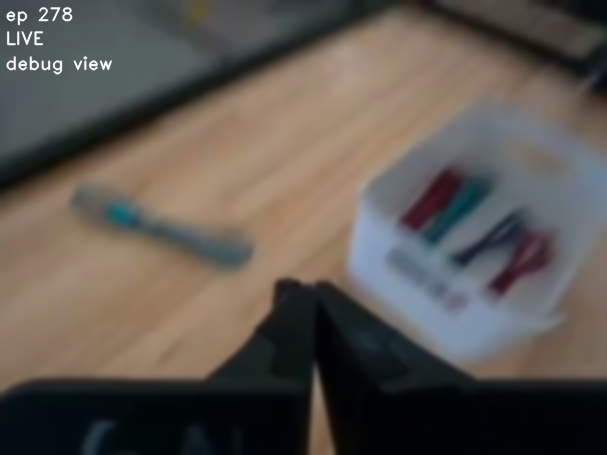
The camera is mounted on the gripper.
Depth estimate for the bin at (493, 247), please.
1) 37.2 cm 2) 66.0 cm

1)

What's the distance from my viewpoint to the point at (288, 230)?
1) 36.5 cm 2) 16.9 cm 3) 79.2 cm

1)

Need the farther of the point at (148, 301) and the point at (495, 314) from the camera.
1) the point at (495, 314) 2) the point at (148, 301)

2)

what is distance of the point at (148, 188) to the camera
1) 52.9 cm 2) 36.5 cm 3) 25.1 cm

2)

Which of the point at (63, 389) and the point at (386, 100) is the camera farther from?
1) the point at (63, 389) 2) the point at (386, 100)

2)

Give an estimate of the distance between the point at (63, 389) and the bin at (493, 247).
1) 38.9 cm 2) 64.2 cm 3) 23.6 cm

1)

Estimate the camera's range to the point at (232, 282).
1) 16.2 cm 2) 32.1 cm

2)

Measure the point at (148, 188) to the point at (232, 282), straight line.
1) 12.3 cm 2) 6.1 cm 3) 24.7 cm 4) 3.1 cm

1)

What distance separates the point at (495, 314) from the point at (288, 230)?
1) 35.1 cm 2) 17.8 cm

2)

